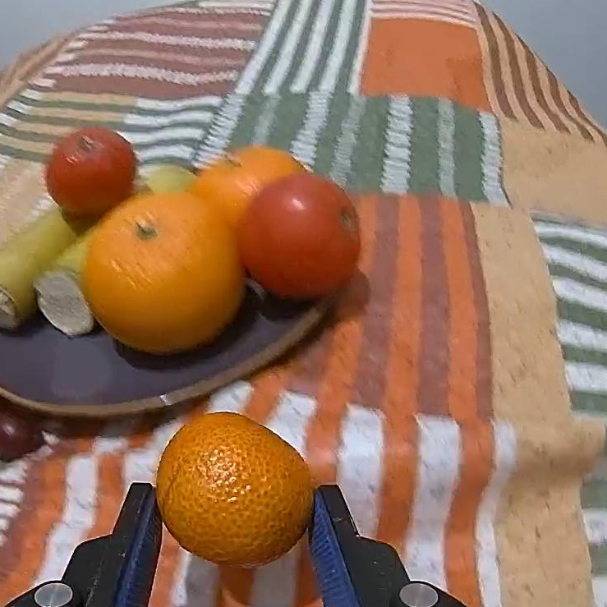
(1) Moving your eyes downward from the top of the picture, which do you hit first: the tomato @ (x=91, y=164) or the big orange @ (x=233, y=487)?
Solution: the tomato
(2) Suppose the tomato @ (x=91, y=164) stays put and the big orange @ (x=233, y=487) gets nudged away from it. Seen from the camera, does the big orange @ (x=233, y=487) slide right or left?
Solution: right
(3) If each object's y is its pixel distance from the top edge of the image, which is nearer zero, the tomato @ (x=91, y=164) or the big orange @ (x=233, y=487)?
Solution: the tomato
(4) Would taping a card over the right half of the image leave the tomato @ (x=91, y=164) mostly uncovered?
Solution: yes
